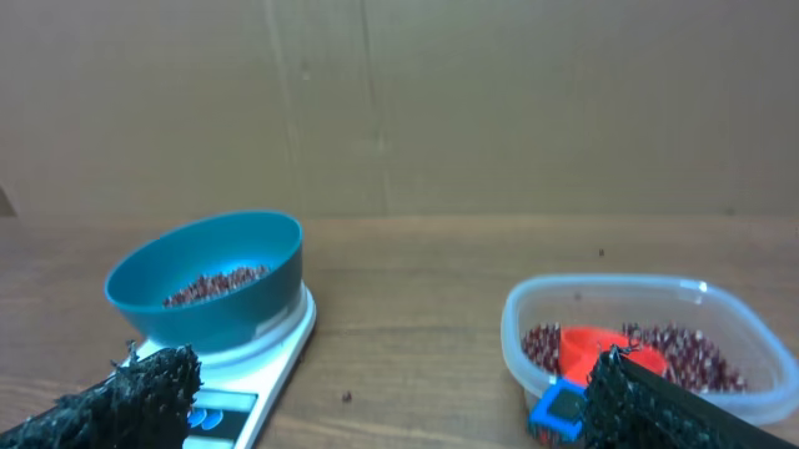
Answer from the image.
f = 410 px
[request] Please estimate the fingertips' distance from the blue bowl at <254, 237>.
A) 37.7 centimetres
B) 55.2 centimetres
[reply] A) 37.7 centimetres
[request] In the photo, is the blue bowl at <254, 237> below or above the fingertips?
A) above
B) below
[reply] A) above
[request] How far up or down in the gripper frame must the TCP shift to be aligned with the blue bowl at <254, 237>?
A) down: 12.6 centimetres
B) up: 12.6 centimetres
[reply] A) down: 12.6 centimetres
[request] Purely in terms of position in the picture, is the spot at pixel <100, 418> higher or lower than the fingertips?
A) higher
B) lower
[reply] B) lower
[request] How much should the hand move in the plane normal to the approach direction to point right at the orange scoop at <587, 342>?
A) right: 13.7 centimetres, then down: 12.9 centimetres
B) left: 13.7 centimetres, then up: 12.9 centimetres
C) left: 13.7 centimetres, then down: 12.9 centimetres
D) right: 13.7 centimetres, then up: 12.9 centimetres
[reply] A) right: 13.7 centimetres, then down: 12.9 centimetres
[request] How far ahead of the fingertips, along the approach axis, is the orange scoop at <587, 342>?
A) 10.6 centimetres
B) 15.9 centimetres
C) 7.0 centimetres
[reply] B) 15.9 centimetres
